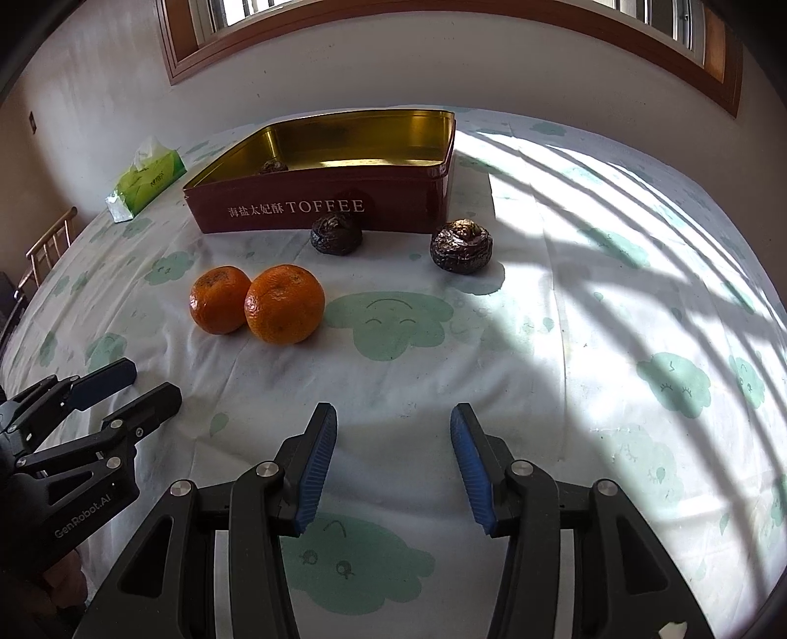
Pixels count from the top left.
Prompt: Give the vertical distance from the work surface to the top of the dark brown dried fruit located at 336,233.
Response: 0.9 in

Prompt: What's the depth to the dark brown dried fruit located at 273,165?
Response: 10.1 in

